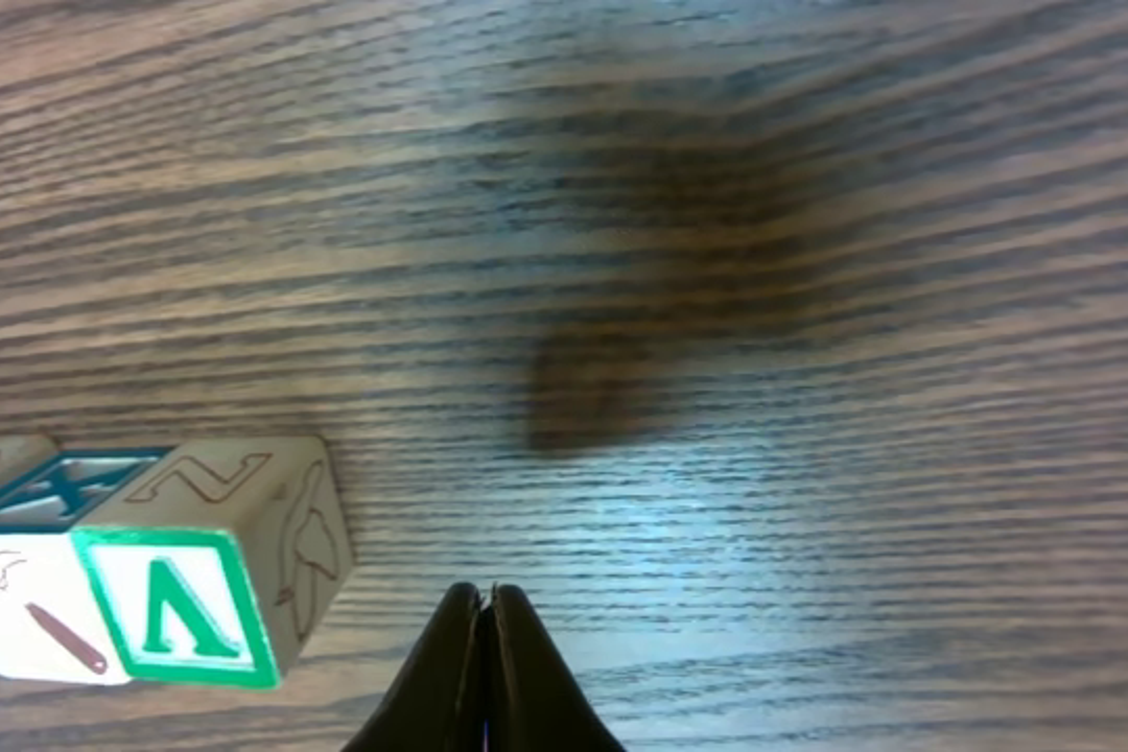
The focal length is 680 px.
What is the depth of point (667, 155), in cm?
9.3
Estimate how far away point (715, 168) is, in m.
0.093
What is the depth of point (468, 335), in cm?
10.9
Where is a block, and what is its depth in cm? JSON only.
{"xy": [212, 546], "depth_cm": 9.8}
